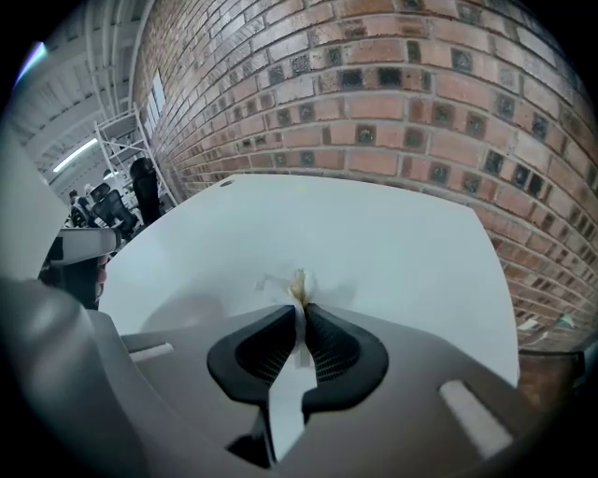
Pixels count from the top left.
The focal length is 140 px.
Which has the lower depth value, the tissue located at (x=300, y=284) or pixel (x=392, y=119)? the tissue located at (x=300, y=284)
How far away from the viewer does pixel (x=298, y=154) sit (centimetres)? 37.1 cm
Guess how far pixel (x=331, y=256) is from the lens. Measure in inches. 6.6 in
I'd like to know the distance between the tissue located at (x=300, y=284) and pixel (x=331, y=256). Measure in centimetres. 7.0 cm
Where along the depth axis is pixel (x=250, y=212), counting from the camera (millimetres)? 277 mm
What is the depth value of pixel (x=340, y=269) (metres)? 0.153 m
